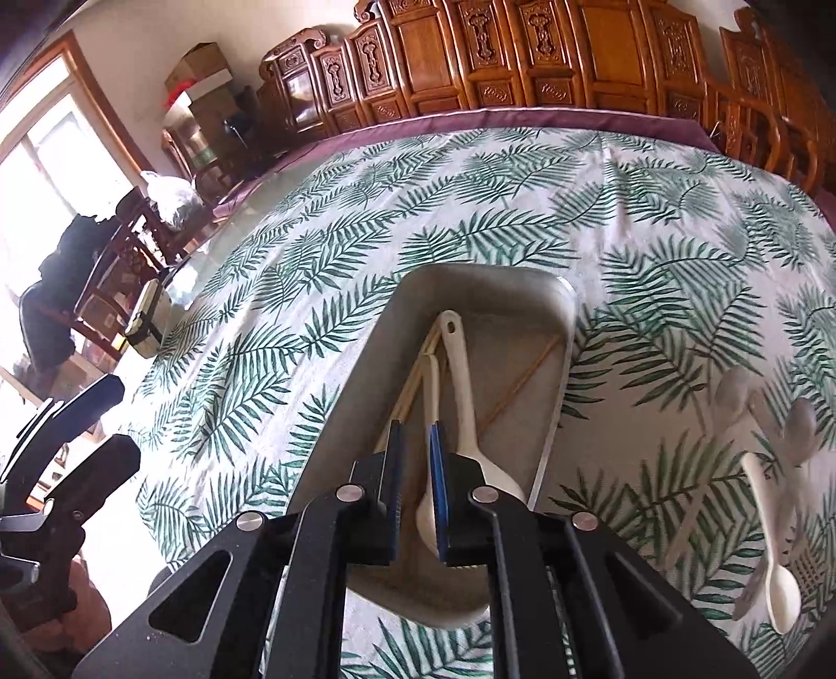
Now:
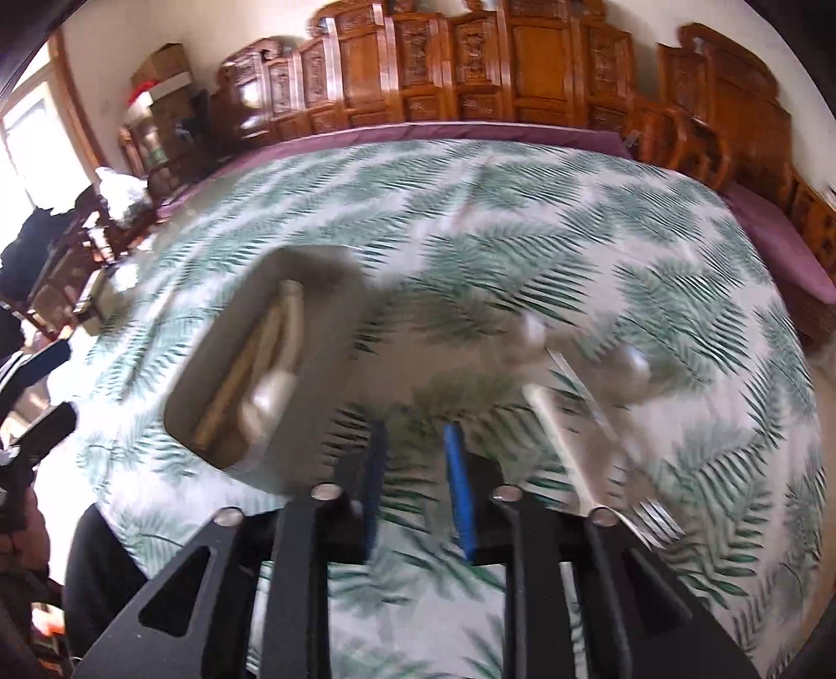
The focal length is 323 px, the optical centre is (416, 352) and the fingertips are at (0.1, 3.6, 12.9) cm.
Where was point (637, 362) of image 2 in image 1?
[813, 419]
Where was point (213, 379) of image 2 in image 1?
[359, 445]
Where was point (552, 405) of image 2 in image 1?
[756, 471]
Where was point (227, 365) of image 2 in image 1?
[374, 425]
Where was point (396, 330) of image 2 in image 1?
[602, 386]
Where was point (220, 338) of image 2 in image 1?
[365, 387]
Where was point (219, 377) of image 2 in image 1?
[365, 441]
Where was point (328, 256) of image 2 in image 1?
[512, 282]
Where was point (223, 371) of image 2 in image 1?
[370, 434]
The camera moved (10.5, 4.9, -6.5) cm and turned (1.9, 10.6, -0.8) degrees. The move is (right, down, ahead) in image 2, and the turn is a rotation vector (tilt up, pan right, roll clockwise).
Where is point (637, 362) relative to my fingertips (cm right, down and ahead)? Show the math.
Match in image 1: (813, 419)
Lens distortion: too large to triangulate
Estimated depth ≈ 20.0 cm
Right of the camera ≈ 16.6 cm
Down from the camera ≈ 0.7 cm
From the fingertips = (right, down, depth) - fingertips = (16.6, 0.7, 20.0) - (0.1, 3.6, 12.9) = (16.5, -2.9, 7.1) cm
Would the fingertips close on that exact spot? no
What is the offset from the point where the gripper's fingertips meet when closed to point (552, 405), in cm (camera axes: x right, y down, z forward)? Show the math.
Match in image 1: (756, 471)
Lens distortion: too large to triangulate
Estimated depth ≈ 21.2 cm
Right of the camera ≈ 9.7 cm
Down from the camera ≈ 3.7 cm
From the fingertips = (right, down, depth) - fingertips = (9.7, 3.7, 21.2) - (0.1, 3.6, 12.9) = (9.6, 0.1, 8.3) cm
Would the fingertips close on that exact spot? no
